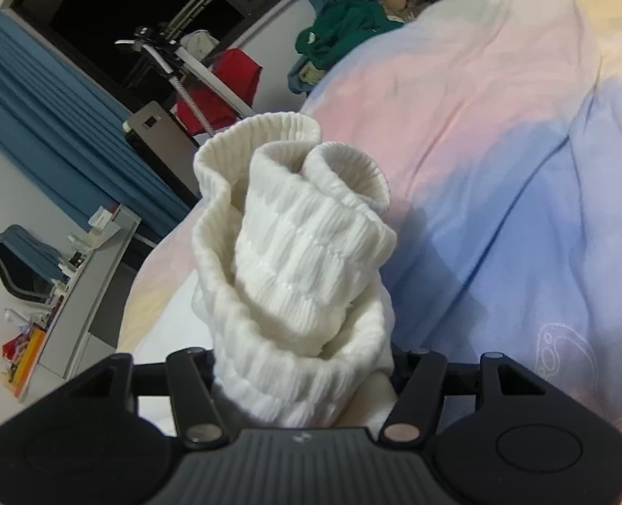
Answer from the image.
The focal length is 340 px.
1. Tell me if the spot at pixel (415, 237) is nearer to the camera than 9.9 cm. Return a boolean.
False
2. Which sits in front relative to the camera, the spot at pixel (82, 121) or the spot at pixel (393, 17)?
The spot at pixel (393, 17) is closer.
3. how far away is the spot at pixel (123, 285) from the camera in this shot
I'd estimate 190 cm.
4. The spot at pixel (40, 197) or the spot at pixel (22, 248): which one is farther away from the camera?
I think the spot at pixel (40, 197).
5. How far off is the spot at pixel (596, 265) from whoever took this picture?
About 13 cm from the camera.
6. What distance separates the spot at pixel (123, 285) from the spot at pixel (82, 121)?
Best guess: 103 cm.
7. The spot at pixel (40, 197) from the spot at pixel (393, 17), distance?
Roughly 221 cm.
